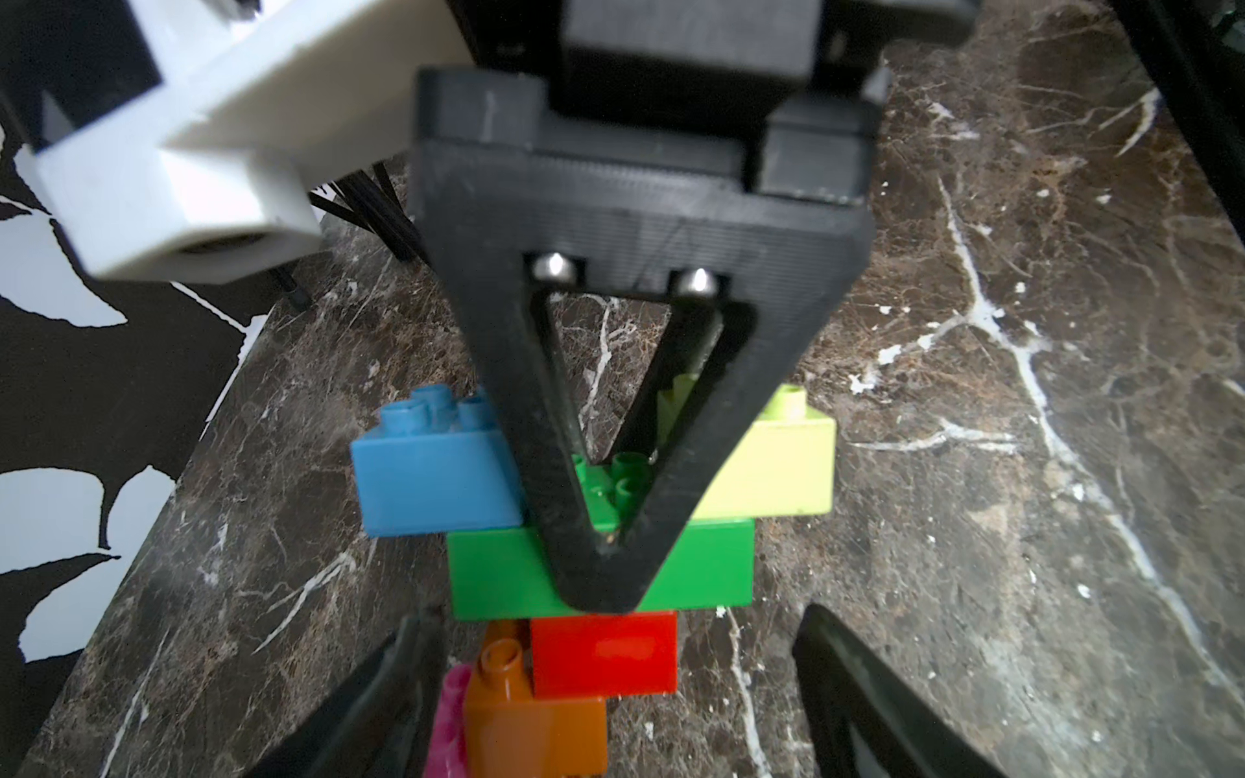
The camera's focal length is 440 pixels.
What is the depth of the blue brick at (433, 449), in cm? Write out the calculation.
Physical size ≈ 3.0 cm
Edge pixels: (428, 386), (441, 531)
Size in the image = sqrt((441 - 428)^2 + (531 - 386)^2) = 146 px
Depth = focal length * physical size / size in the image = 440 * 3.0 / 146 = 9.0 cm
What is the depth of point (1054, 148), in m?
0.27
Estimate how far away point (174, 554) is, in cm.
34.2
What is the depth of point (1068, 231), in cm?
24.6
